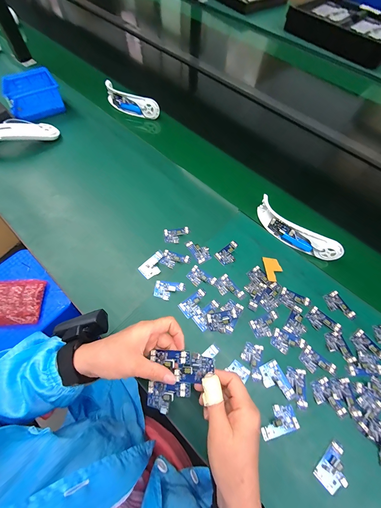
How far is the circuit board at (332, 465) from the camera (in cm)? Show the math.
Edge pixels: (332, 441), (332, 495)
True size ≈ 7.7 cm
Size in pixels = 495 − 441 = 54 px
Focal length ≈ 220 px
Depth = focal length × true size / size in pixels = 220 × 7.7 / 54 = 31.4 cm
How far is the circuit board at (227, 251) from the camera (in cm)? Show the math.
Edge pixels: (217, 260), (238, 245)
True size ≈ 5.4 cm
Size in pixels = √((238 − 217)² + (260 − 245)²) = 26 px
Depth = focal length × true size / size in pixels = 220 × 5.4 / 26 = 45.7 cm
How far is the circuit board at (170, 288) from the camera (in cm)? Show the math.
Edge pixels: (154, 287), (185, 290)
True size ≈ 5.8 cm
Size in pixels = √((185 − 154)² + (290 − 287)²) = 31 px
Depth = focal length × true size / size in pixels = 220 × 5.8 / 31 = 41.2 cm
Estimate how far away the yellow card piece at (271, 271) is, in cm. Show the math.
Edge pixels: (268, 257), (275, 282)
True size ≈ 5.1 cm
Size in pixels = √((275 − 268)² + (282 − 257)²) = 26 px
Depth = focal length × true size / size in pixels = 220 × 5.1 / 26 = 43.2 cm
